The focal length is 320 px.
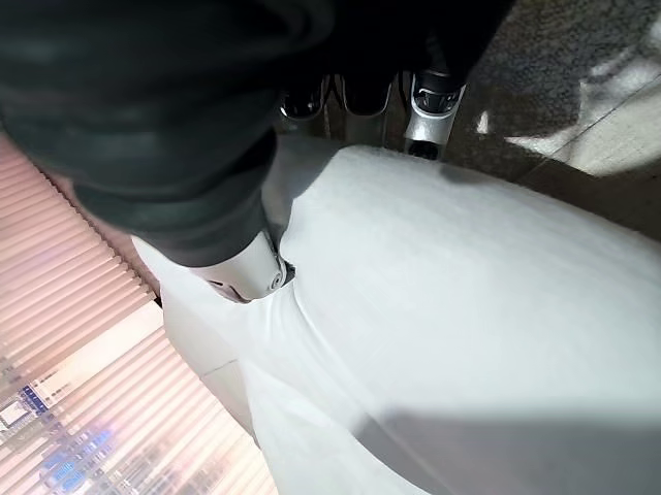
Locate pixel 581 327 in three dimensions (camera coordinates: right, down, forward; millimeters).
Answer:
(64, 15, 78)

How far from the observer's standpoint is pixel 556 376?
3.08 inches

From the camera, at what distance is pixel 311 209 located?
0.301 feet

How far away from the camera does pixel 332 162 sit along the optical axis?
0.312ft

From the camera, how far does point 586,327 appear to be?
7.8 centimetres

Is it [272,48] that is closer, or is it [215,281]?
[272,48]

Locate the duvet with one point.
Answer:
(443,277)

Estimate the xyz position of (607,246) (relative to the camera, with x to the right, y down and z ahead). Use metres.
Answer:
(0.076, -0.004, 0.084)

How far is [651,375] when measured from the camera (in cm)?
6.8

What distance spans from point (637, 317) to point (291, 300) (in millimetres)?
88

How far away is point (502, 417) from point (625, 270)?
0.047m

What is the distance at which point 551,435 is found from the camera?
78 millimetres

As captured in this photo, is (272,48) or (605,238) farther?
(605,238)

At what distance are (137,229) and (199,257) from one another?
1.5cm

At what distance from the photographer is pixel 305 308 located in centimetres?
10.3

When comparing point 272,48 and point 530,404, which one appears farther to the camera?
point 530,404

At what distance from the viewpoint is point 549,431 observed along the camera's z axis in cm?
7.8
